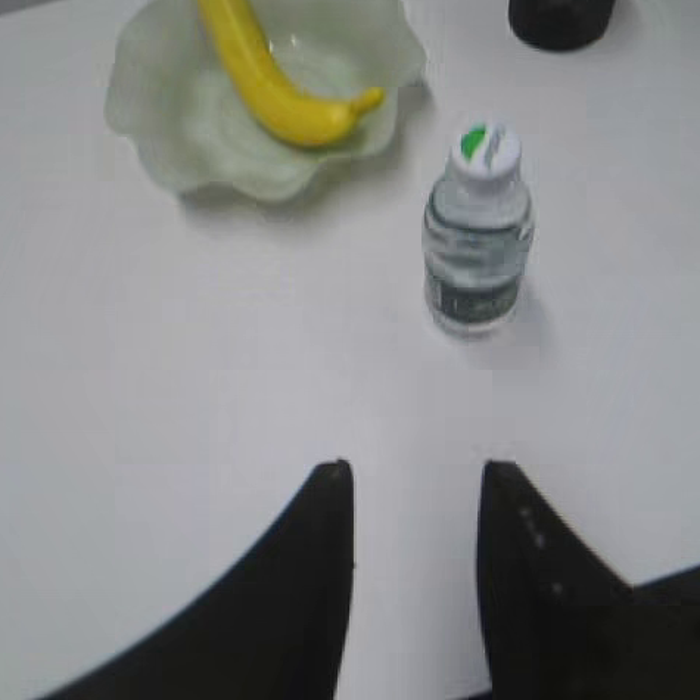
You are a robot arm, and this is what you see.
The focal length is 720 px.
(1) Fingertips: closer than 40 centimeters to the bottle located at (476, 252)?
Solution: yep
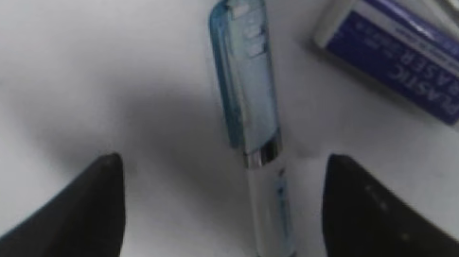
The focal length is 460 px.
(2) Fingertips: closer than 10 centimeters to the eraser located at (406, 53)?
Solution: yep
